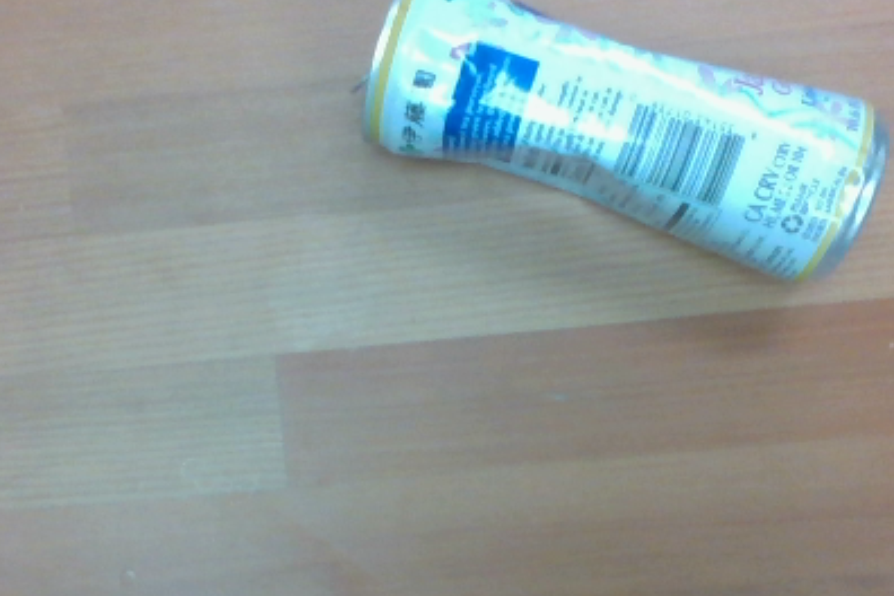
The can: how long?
~5.8 inches
